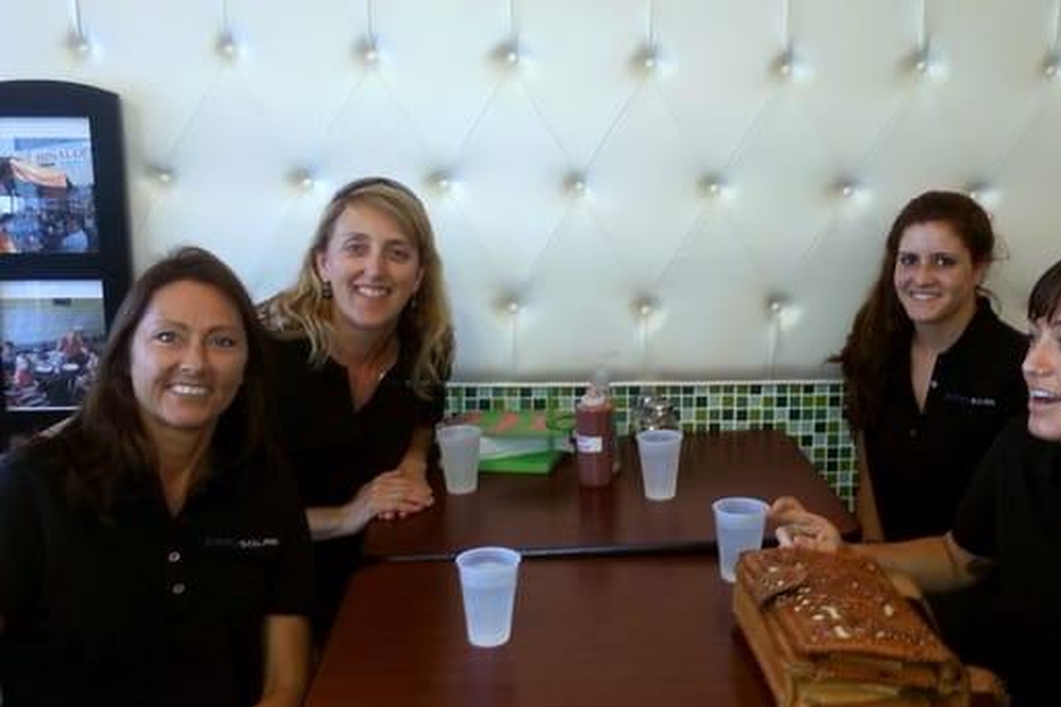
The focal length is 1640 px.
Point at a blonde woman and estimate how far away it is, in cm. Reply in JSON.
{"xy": [360, 369], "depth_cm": 268.5}
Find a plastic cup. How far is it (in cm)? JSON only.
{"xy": [489, 592], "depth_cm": 196.0}
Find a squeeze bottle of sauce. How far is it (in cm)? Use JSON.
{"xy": [596, 433], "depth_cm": 252.3}
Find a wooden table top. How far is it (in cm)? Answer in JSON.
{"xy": [584, 697], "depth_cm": 185.5}
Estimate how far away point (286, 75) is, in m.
2.770
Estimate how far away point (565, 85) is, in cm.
280.3
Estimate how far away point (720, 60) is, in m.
2.815
